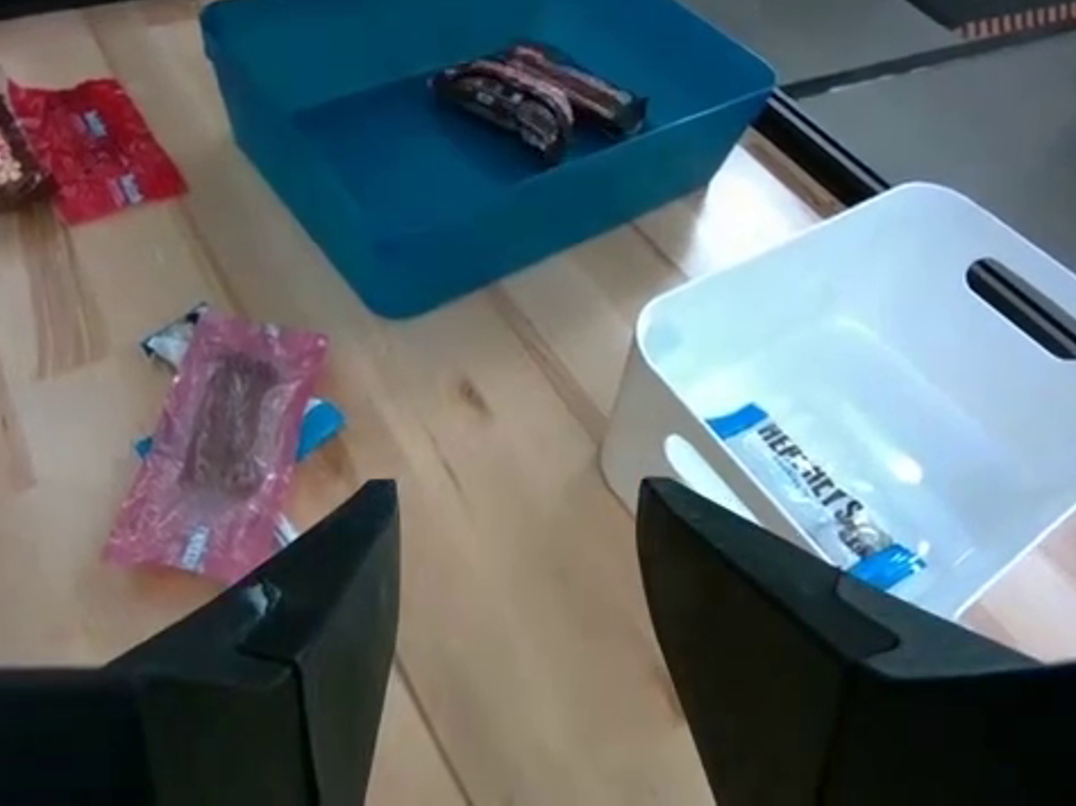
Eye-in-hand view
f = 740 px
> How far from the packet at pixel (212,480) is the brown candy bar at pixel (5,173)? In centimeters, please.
20.2
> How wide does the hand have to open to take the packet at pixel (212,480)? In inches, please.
2.1
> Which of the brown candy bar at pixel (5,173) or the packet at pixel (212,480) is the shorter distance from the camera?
packet
